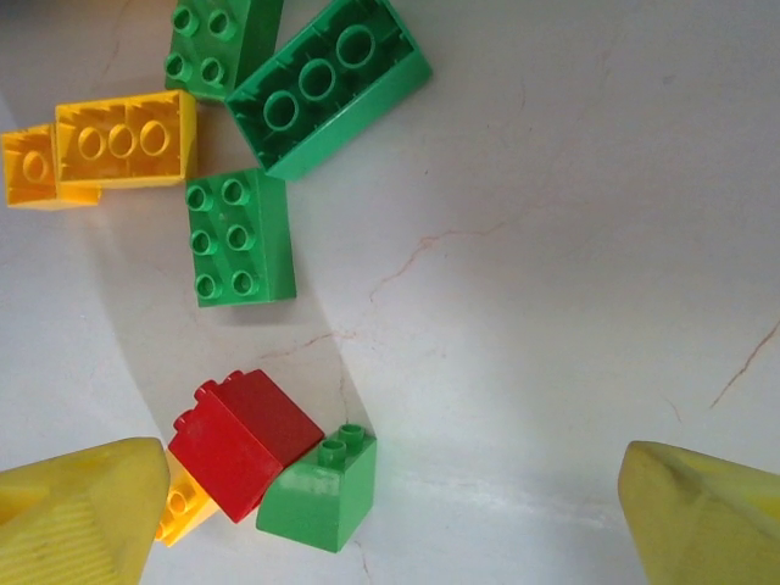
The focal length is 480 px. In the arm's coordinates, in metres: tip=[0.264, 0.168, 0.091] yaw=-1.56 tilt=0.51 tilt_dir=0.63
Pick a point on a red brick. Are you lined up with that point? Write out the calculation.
Red brick: pixel (244, 439)
Spot straight below the gripper: (463, 376)
Offset right in the picture ≈ -0.069 m
Offset up in the picture ≈ -0.020 m
Picture right, in the arm's axes = (cos(yaw), sin(yaw)) = (cos(-1.56), sin(-1.56)) = (0.011, -1.000)
Picture up, in the arm's axes = (-sin(yaw), cos(yaw)) = (1.000, 0.011)
Move = offset right × picture right + offset up × picture up = -0.069 × (0.011, -1.000) + (-0.020) × (1.000, 0.011) = (-0.021, 0.069) m
Goal = tip + move = (0.264, 0.168) + (-0.021, 0.069) = (0.243, 0.237) m
Distance to move = √((-0.021)² + 0.069²) = 0.072 m
Lined up (within 0.02 m)? 0.072 ≥ 0.02, so no
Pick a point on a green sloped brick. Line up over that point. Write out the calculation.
Green sloped brick: pixel (319, 488)
Spot straight below the gripper: (463, 376)
Offset right in the picture ≈ -0.041 m
Offset up in the picture ≈ -0.034 m
Picture right, in the arm's axes = (cos(yaw), sin(yaw)) = (cos(-1.56), sin(-1.56)) = (0.011, -1.000)
Picture up, in the arm's axes = (-sin(yaw), cos(yaw)) = (1.000, 0.011)
Move = offset right × picture right + offset up × picture up = -0.041 × (0.011, -1.000) + (-0.034) × (1.000, 0.011) = (-0.034, 0.041) m
Goal = tip + move = (0.264, 0.168) + (-0.034, 0.041) = (0.230, 0.209) m
Distance to move = √((-0.034)² + 0.041²) = 0.053 m
Lined up to begin with (within 0.02 m)? 0.053 ≥ 0.02, so no
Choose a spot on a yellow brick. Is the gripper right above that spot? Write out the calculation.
Yellow brick: pixel (122, 140)
Spot straight below the gripper: (463, 376)
Offset right in the picture ≈ -0.131 m
Offset up in the picture ≈ 0.087 m
Picture right, in the arm's axes = (cos(yaw), sin(yaw)) = (cos(-1.56), sin(-1.56)) = (0.011, -1.000)
Picture up, in the arm's axes = (-sin(yaw), cos(yaw)) = (1.000, 0.011)
Move = offset right × picture right + offset up × picture up = -0.131 × (0.011, -1.000) + 0.087 × (1.000, 0.011) = (0.086, 0.132) m
Goal = tip + move = (0.264, 0.168) + (0.086, 0.132) = (0.350, 0.300) m
Distance to move = √(0.086² + 0.132²) = 0.158 m
Lined up (within 0.02 m)? 0.158 ≥ 0.02, so no
